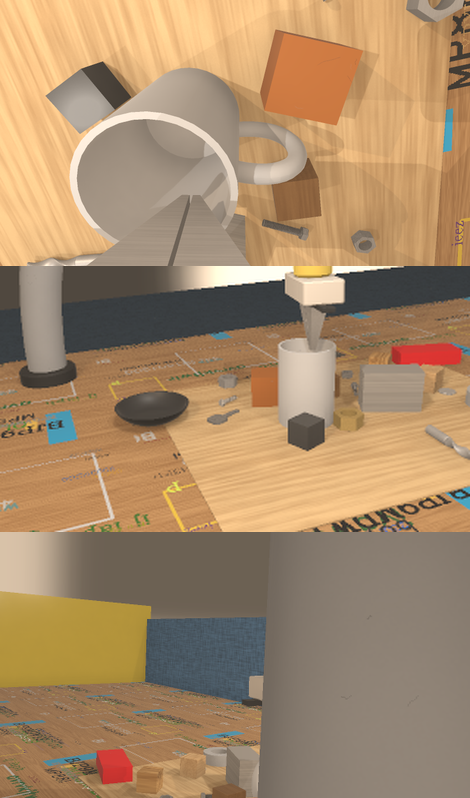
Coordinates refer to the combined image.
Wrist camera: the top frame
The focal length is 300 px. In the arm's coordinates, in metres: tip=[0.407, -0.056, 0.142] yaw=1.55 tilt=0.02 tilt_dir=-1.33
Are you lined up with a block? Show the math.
Block: at (298, 196)
Going straight down, the gripper lands at: (209, 133)
Gap right in the image ≈ 0.063 m
Gap up in the image ≈ -0.034 m
Image right, in the arm's axes = (cos(yaw), sin(yaw)) = (cos(1.55), sin(1.55)) = (0.021, 1.000)
Image up, in the arm's axes = (-sin(yaw), cos(yaw)) = (-1.000, 0.021)
Move = gap right × image right + gap up × image up = 0.063 × (0.021, 1.000) + (-0.034) × (-1.000, 0.021) = (0.035, 0.062) m
Goal = tip + move = (0.407, -0.056) + (0.035, 0.062) = (0.442, 0.006) m
Distance to move = √(0.035² + 0.062²) = 0.071 m
Lined up (within 0.02 m)? 0.071 ≥ 0.02, so no
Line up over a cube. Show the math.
Cube: at (88, 95)
Going straight down, the gripper lands at: (209, 133)
Gap right in the image ≈ -0.071 m
Gap up in the image ≈ 0.032 m
Image right, in the arm's axes = (cos(yaw), sin(yaw)) = (cos(1.55), sin(1.55)) = (0.021, 1.000)
Image up, in the arm's axes = (-sin(yaw), cos(yaw)) = (-1.000, 0.021)
Move = gap right × image right + gap up × image up = -0.071 × (0.021, 1.000) + 0.032 × (-1.000, 0.021) = (-0.033, -0.070) m
Goal = tip + move = (0.407, -0.056) + (-0.033, -0.070) = (0.374, -0.126) m
Distance to move = √((-0.033)² + (-0.070)²) = 0.077 m
Lined up to begin with (within 0.02 m)? 0.077 ≥ 0.02, so no
